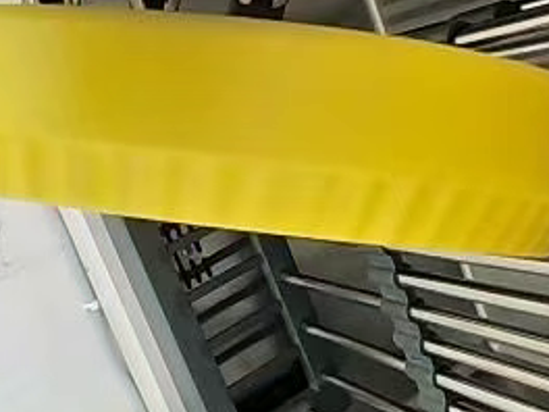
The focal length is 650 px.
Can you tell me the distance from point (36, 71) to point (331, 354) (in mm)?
317

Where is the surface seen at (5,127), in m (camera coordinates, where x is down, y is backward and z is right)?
(-0.014, -0.116, -0.050)

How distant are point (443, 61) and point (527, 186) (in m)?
0.032

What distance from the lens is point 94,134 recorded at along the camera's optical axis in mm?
115

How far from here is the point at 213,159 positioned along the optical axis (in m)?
0.115

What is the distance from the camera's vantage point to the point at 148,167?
11.7cm

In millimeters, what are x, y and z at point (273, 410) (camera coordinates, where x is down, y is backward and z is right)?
(118, -406, -3)

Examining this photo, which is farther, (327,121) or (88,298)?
(88,298)

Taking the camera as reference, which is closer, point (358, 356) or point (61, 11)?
point (61, 11)

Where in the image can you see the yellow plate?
[273, 125]

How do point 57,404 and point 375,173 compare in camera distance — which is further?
point 57,404

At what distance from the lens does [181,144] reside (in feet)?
0.378

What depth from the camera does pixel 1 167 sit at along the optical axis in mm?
119

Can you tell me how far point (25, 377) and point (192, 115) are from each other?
0.420 m

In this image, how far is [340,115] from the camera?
0.122m

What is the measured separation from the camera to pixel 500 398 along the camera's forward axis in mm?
307

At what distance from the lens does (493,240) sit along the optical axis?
0.148 meters

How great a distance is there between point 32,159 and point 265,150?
4.3 centimetres
